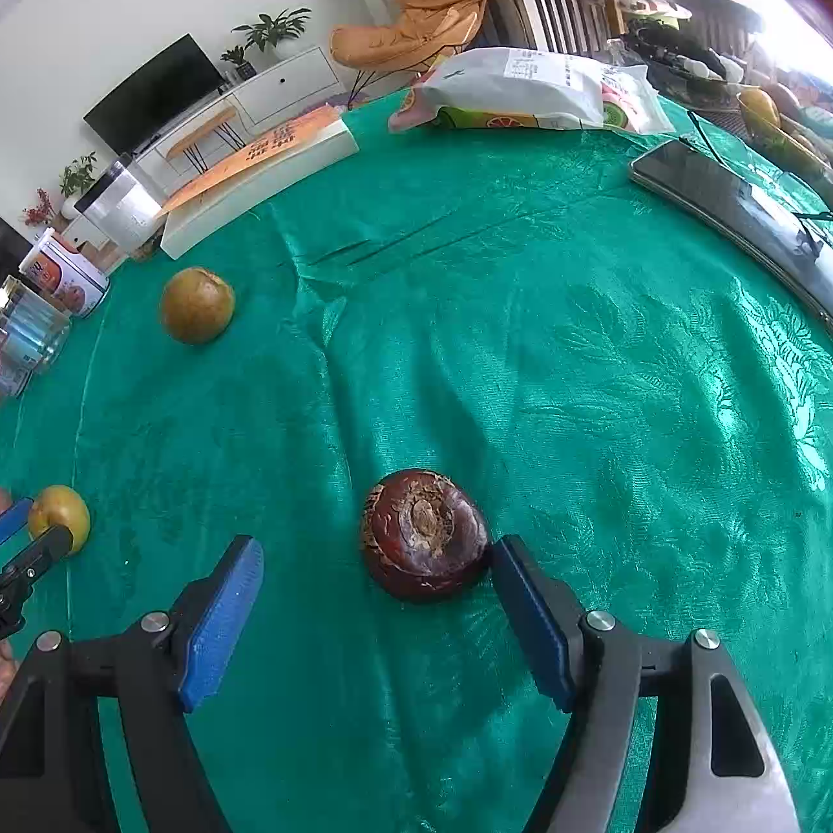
Taking the dark brown round fruit at (424, 534) as reference, the brownish-green fruit at (198, 303) appears on the left side in the photo.
the brownish-green fruit at (198, 303) is the destination; in depth from the camera, the dark brown round fruit at (424, 534) goes farther
Vertical direction in the photo, the dark brown round fruit at (424, 534) to the brownish-green fruit at (198, 303): up.
